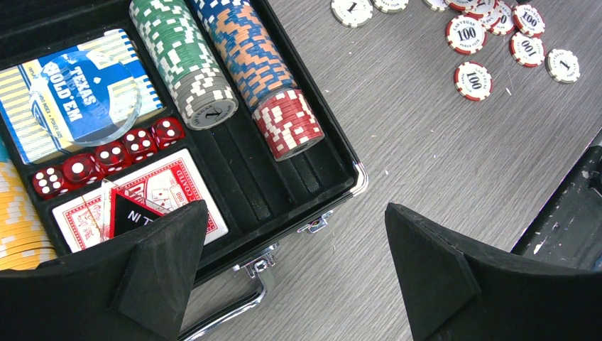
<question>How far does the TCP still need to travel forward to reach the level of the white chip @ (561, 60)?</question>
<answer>about 208mm</answer>
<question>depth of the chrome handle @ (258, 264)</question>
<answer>about 201mm</answer>
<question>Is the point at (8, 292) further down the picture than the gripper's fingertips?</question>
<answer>yes</answer>
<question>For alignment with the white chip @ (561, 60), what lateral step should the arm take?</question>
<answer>right 275mm</answer>
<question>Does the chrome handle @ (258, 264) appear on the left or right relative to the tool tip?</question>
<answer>left</answer>
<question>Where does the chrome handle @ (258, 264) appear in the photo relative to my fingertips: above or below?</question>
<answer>below</answer>
